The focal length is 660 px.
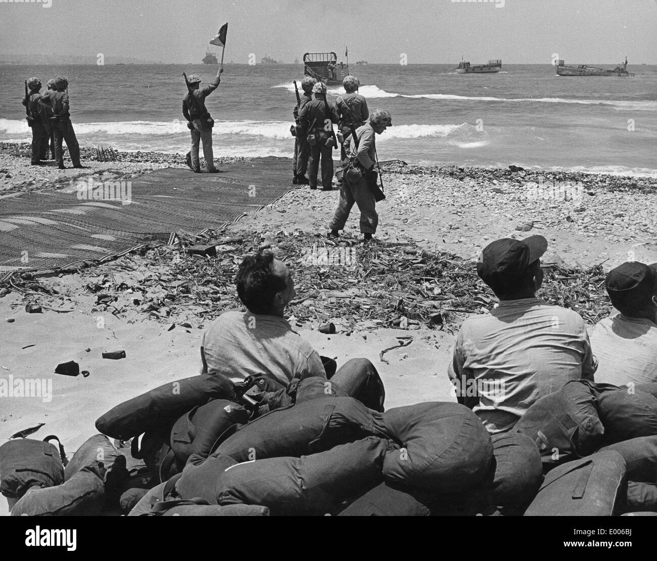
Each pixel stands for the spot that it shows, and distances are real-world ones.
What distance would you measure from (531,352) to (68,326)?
3944 millimetres

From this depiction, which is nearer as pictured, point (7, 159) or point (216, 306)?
point (216, 306)

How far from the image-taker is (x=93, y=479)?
9.27 feet

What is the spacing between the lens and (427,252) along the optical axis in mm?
7566

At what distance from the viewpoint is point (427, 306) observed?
5.95m

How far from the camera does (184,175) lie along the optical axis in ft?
36.2

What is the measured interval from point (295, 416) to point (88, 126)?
28.6 metres

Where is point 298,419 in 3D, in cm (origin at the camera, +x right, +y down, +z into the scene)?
(-11, 53, 250)

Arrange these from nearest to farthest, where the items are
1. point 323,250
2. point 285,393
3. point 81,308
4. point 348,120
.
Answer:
point 285,393 → point 81,308 → point 323,250 → point 348,120

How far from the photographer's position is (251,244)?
7.65 meters

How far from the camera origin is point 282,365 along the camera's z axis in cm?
310

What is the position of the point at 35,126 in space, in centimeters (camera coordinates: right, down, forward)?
(-623, -328, 1398)

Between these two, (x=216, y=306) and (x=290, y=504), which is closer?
(x=290, y=504)

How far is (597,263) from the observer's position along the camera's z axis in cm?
736

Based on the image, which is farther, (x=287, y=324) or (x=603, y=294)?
(x=603, y=294)

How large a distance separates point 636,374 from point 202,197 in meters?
7.55

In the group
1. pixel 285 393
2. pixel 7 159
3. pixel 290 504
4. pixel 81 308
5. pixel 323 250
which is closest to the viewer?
pixel 290 504

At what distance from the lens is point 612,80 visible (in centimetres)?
5994

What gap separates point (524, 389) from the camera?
9.29 ft

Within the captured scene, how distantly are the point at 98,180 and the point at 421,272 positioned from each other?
6572 millimetres

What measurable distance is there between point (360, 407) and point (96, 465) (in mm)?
1271

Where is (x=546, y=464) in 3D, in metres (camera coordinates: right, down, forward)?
(0.85, 0.72, 2.56)
